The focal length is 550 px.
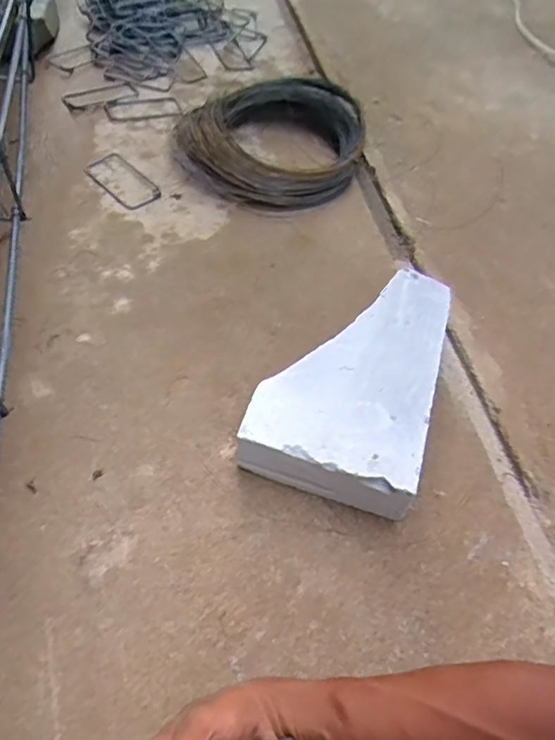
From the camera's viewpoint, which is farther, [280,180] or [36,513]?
[280,180]

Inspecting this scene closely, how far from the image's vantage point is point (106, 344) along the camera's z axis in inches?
30.64

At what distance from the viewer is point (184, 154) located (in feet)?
3.380

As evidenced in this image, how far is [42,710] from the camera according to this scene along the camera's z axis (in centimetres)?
49.6

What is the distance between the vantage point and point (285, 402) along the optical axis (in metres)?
0.634

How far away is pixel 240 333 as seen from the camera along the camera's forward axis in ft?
2.644

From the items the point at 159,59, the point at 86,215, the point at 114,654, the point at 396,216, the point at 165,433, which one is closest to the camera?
the point at 114,654

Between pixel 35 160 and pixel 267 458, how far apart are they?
30.67 inches

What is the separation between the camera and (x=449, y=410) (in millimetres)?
748

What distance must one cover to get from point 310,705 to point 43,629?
27.7 cm

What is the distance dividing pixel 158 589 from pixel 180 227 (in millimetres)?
590

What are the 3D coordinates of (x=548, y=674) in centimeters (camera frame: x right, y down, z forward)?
(17.4, 19.5, 35.4)

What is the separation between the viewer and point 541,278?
0.910 meters

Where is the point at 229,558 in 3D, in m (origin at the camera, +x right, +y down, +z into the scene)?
(-0.050, 0.199, 0.583)

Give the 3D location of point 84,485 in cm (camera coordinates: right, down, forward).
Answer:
(-22.5, 13.4, 64.3)

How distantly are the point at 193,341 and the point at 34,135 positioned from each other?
0.632 meters

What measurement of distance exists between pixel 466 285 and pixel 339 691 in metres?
0.668

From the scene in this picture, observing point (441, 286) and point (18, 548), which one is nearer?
point (18, 548)

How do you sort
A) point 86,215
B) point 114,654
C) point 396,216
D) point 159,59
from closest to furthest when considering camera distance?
point 114,654, point 86,215, point 396,216, point 159,59

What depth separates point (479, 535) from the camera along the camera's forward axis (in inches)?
24.96

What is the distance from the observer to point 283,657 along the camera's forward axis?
0.537 m

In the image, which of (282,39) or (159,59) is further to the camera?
(282,39)

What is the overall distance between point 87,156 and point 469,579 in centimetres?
95.3
